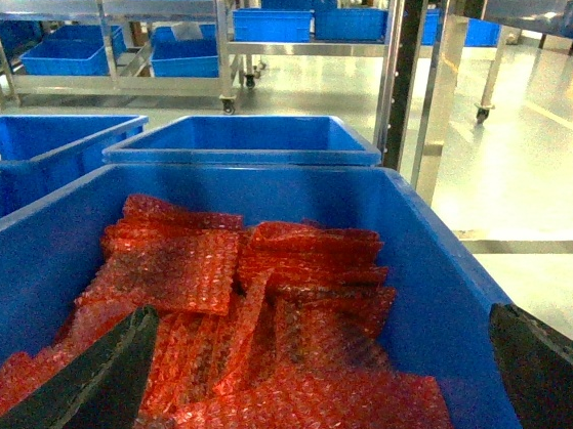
Of the spot at [191, 182] and the spot at [3, 392], the camera is closer to the spot at [3, 392].
The camera is separated from the spot at [301, 234] by four hundred eighteen millimetres.
Relative to the camera, the spot at [115, 240] sits at a depth of four hundred thirty-seven millimetres.
Along the camera's viewing axis, the spot at [392, 394] is two hundred forty-three millimetres out.
The distance separating the spot at [392, 394] and the spot at [140, 420] is roughly one hundred forty-eight millimetres.
The picture puts the spot at [140, 420] at a depth of two hundred thirty-four millimetres.
